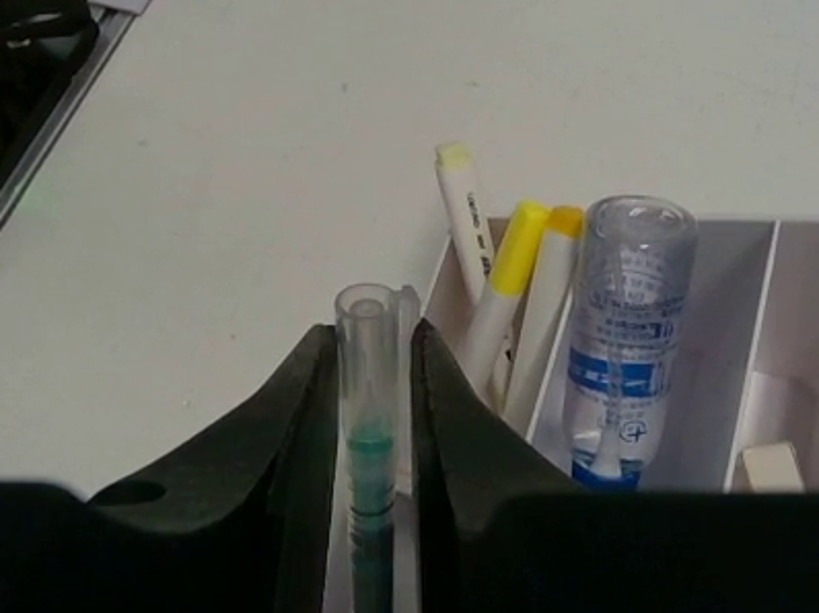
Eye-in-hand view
**Find the depth of the white-blue marker at (x=628, y=338).**
9.1 in

**which way to nudge the arm for the beige eraser at (x=772, y=465), left or right**
Right

**Going 0.39 in along the direction the fingers point: short of the beige eraser at (x=772, y=465) still? Write 1 for yes and 0 for no.**
1

